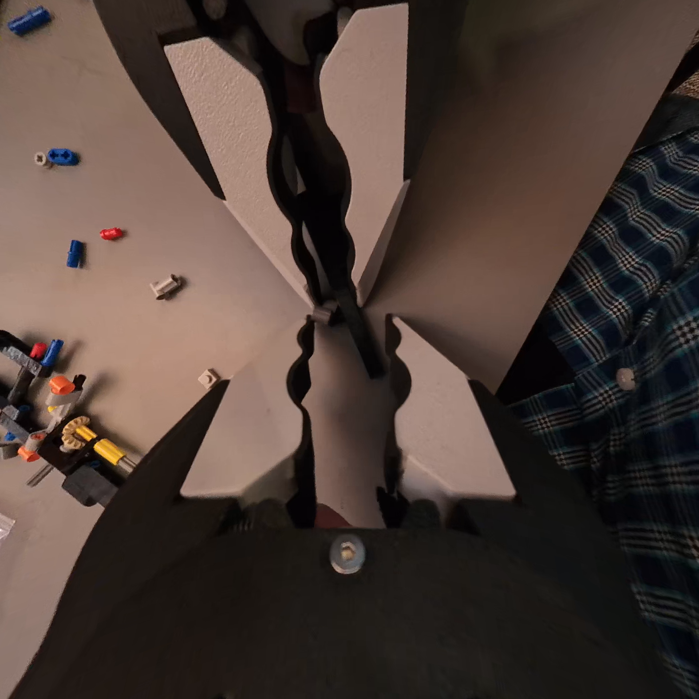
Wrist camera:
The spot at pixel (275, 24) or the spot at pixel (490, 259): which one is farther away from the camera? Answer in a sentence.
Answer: Of the pair the spot at pixel (275, 24) and the spot at pixel (490, 259), the one farther out is the spot at pixel (490, 259).
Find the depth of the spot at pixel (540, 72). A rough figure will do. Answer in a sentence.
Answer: The distance from the camera to the spot at pixel (540, 72) is 0.14 m.
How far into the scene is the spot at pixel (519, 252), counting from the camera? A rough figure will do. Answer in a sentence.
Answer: The camera depth at the spot at pixel (519, 252) is 0.15 m.
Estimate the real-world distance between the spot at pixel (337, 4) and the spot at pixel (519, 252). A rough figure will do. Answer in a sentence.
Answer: The estimated distance from the spot at pixel (519, 252) to the spot at pixel (337, 4) is 0.12 m.
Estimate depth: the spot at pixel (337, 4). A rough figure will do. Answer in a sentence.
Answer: The depth of the spot at pixel (337, 4) is 0.08 m.
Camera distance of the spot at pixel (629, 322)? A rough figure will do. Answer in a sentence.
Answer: The camera is separated from the spot at pixel (629, 322) by 0.16 m.
